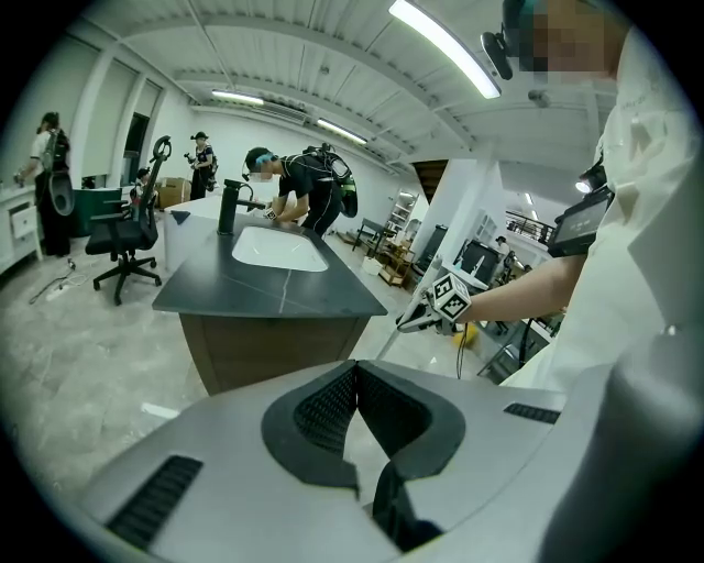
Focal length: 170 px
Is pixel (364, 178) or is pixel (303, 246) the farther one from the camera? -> Pixel (364, 178).
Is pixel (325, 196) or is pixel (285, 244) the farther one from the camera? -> Pixel (325, 196).
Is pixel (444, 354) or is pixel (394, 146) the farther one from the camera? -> Pixel (394, 146).
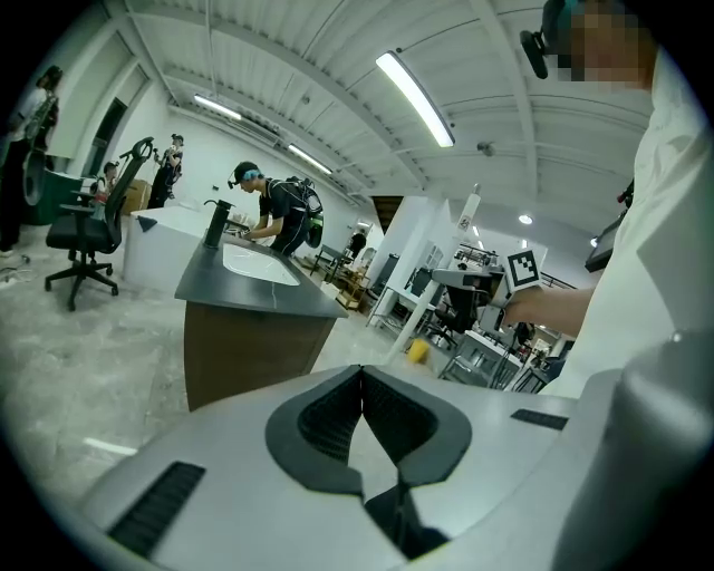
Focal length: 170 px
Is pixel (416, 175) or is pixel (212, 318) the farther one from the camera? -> Pixel (416, 175).
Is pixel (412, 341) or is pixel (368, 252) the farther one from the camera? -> Pixel (368, 252).
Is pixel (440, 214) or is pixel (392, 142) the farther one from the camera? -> Pixel (440, 214).
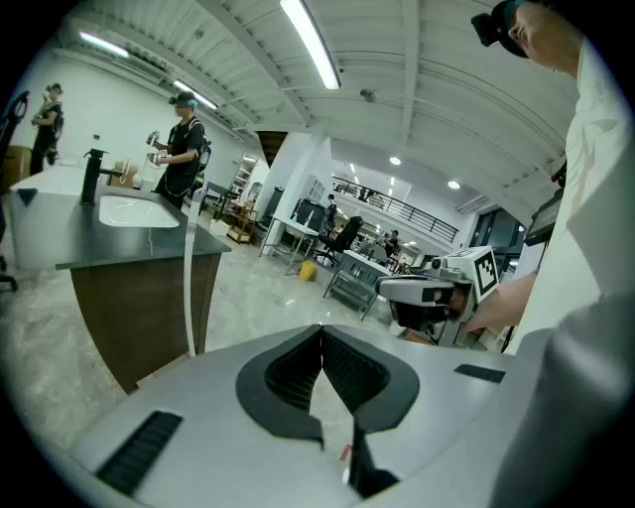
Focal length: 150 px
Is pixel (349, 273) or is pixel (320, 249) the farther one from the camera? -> Pixel (320, 249).
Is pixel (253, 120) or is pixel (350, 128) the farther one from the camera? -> Pixel (253, 120).
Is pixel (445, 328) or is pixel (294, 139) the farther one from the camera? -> Pixel (294, 139).
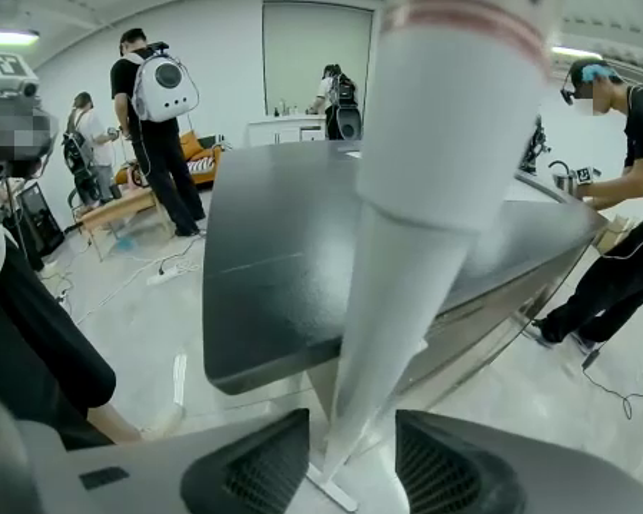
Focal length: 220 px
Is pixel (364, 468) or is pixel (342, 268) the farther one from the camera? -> Pixel (364, 468).
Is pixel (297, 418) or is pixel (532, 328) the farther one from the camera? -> Pixel (532, 328).
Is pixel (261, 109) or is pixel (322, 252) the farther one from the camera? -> Pixel (261, 109).
